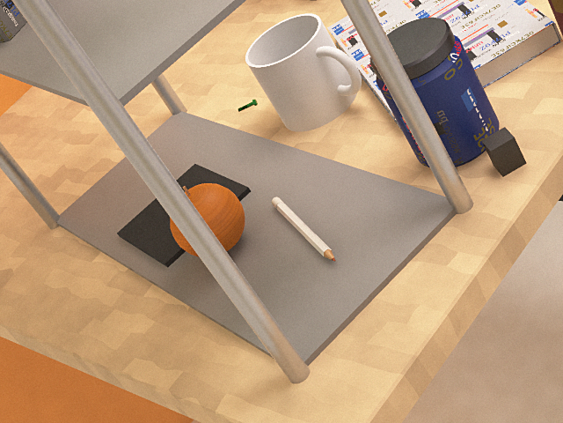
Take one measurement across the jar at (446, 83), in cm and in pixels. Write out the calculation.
Actual size ~ 12.2 cm
Edges: (414, 20), (482, 152)
Size in pixels = sqrt((482 - 414)**2 + (152 - 20)**2) = 148 px
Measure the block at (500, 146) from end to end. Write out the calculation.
Actual size ~ 3.3 cm
Edges: (494, 133), (513, 170)
Size in pixels = sqrt((513 - 494)**2 + (170 - 133)**2) = 42 px
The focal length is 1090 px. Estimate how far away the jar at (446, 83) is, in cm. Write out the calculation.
Distance = focal length * actual size / size in pixels = 1090 * 12.2 / 148 = 89.9 cm
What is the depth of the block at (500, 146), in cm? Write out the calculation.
Distance = focal length * actual size / size in pixels = 1090 * 3.3 / 42 = 85.6 cm
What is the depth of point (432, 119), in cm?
87.7
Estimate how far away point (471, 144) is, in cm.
89.3
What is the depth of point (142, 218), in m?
1.087
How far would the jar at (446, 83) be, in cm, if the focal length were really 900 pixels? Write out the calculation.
Distance = focal length * actual size / size in pixels = 900 * 12.2 / 148 = 74.2 cm
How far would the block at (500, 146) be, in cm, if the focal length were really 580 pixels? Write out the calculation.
Distance = focal length * actual size / size in pixels = 580 * 3.3 / 42 = 45.6 cm
